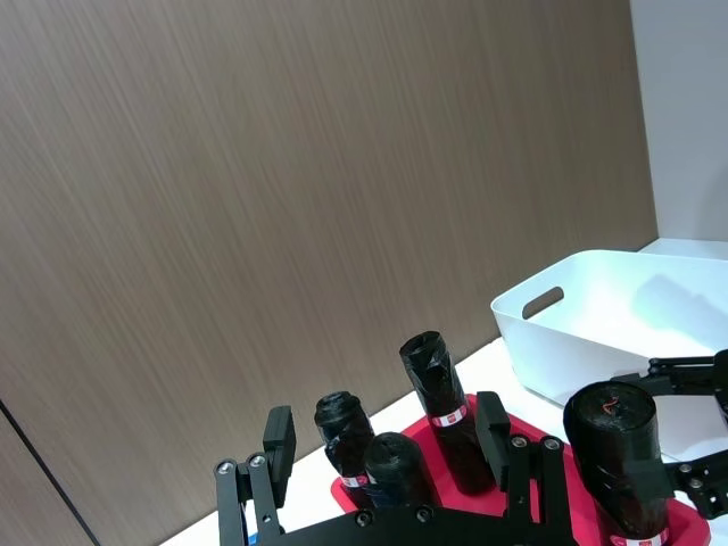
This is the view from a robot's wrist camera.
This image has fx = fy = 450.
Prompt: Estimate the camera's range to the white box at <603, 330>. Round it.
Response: 0.61 metres

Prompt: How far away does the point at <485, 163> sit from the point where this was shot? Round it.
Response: 0.64 metres

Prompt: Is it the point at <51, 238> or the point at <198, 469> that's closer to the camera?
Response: The point at <51, 238>

